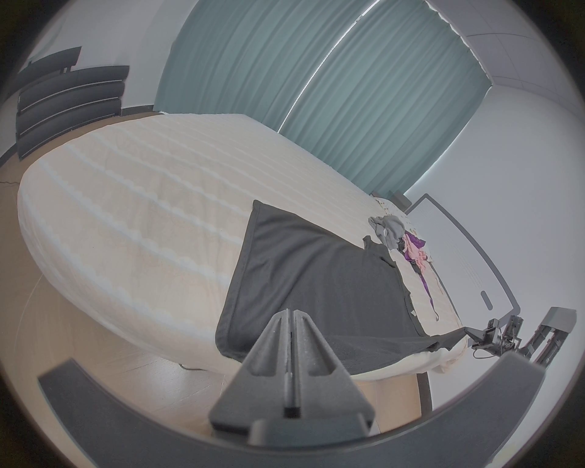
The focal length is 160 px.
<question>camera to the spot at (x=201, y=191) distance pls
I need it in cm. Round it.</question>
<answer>~29 cm</answer>
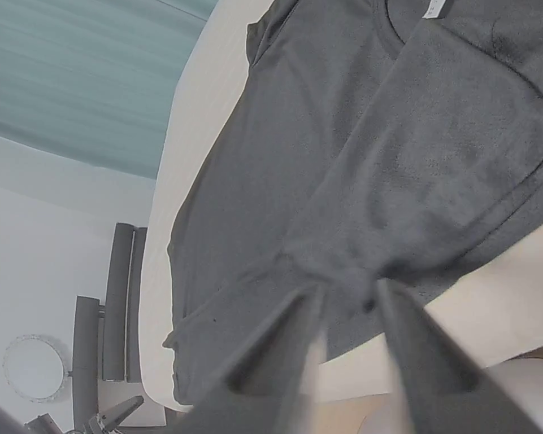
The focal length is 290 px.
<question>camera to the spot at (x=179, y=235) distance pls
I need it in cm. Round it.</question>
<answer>~54 cm</answer>
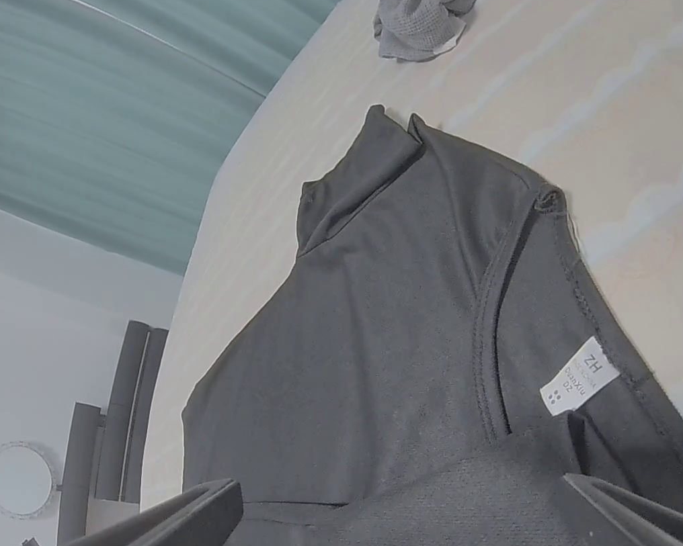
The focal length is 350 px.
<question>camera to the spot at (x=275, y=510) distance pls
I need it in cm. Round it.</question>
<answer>~25 cm</answer>
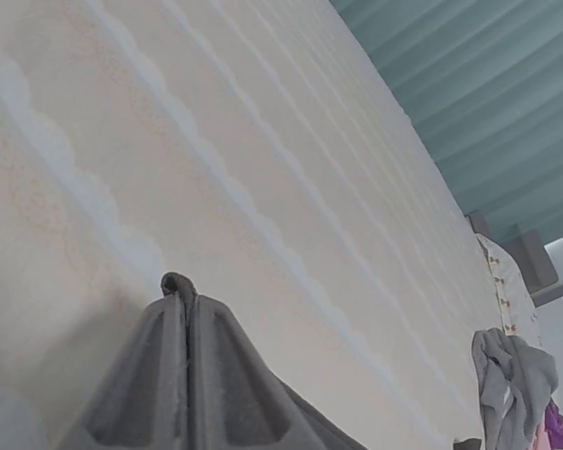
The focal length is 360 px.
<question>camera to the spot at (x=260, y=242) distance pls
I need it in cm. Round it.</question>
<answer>~21 cm</answer>
